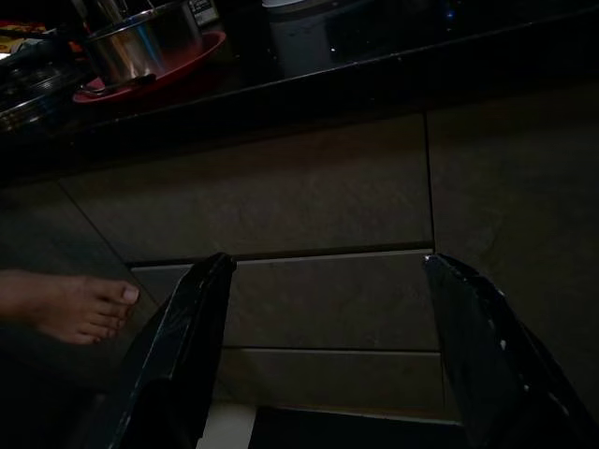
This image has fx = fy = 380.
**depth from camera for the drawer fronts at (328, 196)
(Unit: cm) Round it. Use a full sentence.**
Seen from the camera, the drawer fronts at (328, 196) lies at a depth of 45 centimeters.

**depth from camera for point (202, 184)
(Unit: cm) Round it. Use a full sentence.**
Seen from the camera, point (202, 184) lies at a depth of 48 centimeters.

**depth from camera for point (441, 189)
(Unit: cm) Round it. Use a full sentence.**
Seen from the camera, point (441, 189) lies at a depth of 41 centimeters.

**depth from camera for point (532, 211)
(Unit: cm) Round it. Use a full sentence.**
Seen from the camera, point (532, 211) lies at a depth of 41 centimeters.

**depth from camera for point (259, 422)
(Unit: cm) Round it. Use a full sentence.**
Seen from the camera, point (259, 422) lies at a depth of 95 centimeters.

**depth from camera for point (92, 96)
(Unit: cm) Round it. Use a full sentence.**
Seen from the camera, point (92, 96) lies at a depth of 49 centimeters.

